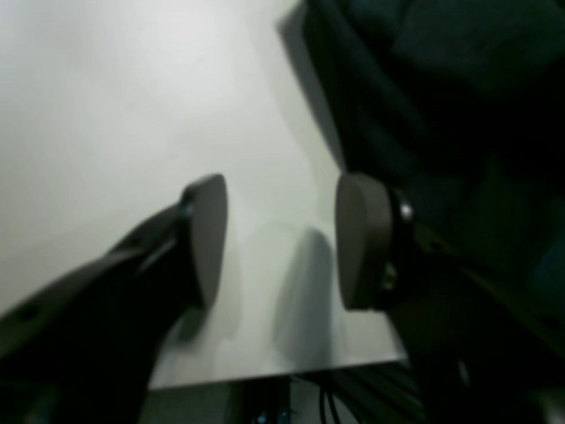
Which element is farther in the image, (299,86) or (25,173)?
(299,86)

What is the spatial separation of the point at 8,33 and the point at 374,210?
12.7 centimetres

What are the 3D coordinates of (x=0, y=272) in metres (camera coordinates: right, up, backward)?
(-0.086, -0.019, -0.097)

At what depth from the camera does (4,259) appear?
0.10 metres

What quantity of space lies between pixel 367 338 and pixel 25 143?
0.480 feet

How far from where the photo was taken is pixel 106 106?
0.11 m

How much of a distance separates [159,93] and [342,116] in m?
0.08

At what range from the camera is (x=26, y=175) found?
101 millimetres

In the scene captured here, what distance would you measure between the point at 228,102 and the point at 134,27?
0.04 metres

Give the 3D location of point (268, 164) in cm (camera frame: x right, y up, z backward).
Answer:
(-0.6, 1.9, -12.9)

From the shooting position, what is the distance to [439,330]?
75 mm

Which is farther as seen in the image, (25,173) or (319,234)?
(319,234)

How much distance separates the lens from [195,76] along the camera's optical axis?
12.2 cm

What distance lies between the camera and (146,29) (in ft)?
0.38

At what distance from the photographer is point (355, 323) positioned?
0.14m

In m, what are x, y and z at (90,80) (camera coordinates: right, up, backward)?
(-0.065, 0.045, -0.110)

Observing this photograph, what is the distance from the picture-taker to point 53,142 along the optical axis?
105mm

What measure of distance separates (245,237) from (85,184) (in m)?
0.06

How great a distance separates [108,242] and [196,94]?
0.06 m

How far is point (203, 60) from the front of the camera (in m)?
0.12
